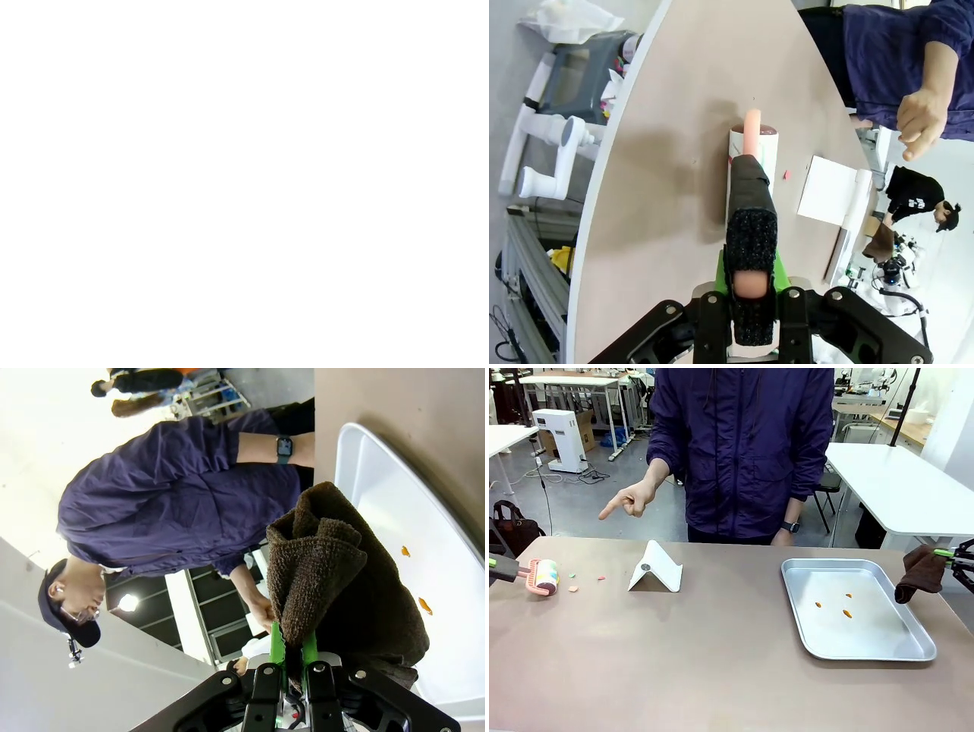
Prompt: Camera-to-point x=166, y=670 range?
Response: 3.78 m from the camera.

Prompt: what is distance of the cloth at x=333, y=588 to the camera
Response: I'd estimate 0.11 m.

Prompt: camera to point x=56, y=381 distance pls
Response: Estimated at 2.21 m.

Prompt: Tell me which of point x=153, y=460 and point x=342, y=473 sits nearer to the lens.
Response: The nearer one is point x=342, y=473.

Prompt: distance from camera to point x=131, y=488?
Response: Approximately 0.55 m.

